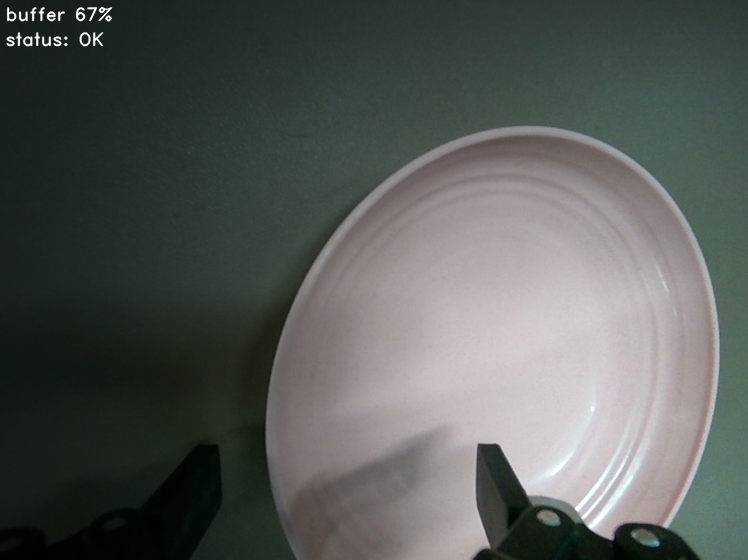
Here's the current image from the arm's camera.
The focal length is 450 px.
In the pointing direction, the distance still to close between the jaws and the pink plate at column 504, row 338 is 25 millimeters.
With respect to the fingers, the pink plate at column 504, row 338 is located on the right.
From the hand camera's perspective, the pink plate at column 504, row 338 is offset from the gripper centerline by 38 millimeters up.
